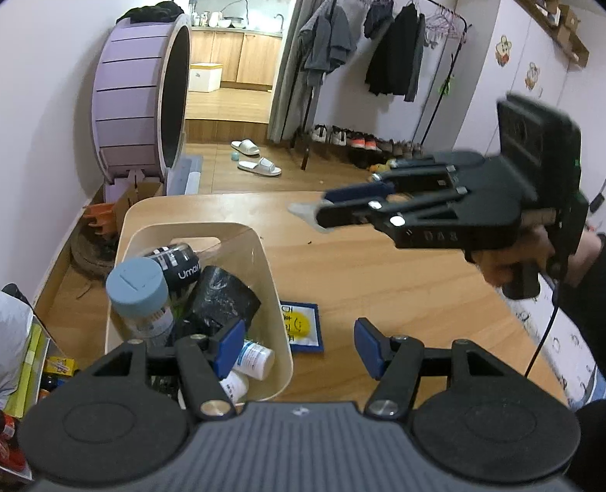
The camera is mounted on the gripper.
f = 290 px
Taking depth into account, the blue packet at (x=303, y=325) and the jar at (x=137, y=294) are 164 millimeters apart.
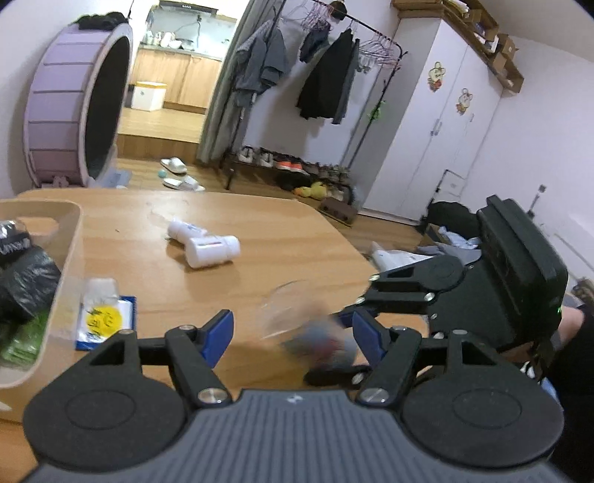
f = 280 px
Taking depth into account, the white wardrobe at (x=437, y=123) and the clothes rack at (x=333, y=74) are 955 millimeters apart.
